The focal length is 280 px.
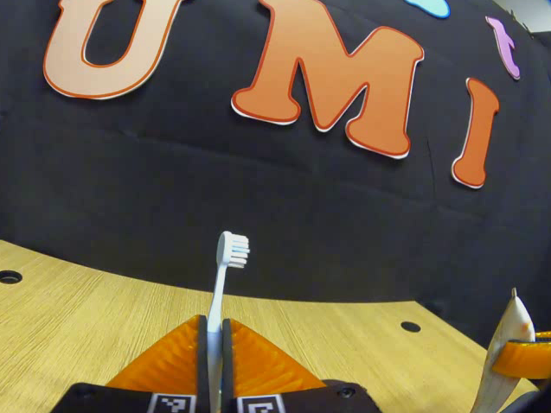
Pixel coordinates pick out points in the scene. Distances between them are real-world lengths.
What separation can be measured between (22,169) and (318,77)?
25.48 inches

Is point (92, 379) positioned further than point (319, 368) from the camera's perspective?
No

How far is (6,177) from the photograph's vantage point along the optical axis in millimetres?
385

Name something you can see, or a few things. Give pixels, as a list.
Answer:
- toothbrush [221, 287]

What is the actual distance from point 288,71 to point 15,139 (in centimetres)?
58.9

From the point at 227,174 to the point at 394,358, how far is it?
0.527 m

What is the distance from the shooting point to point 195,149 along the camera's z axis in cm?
47.2

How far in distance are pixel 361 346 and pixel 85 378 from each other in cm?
47.8

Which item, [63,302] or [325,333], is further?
[325,333]

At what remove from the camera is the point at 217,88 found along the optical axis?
44.6 cm

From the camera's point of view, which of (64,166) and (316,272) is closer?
(64,166)

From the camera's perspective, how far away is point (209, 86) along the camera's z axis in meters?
0.442

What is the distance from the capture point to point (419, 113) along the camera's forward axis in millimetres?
541

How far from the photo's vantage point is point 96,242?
48.4cm

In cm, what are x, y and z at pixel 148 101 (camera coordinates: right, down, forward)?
(-22.1, -21.7, 42.6)

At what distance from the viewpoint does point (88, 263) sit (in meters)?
0.496

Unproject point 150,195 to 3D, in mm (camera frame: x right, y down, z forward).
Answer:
(-234, -22, 480)

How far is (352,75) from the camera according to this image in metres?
0.484
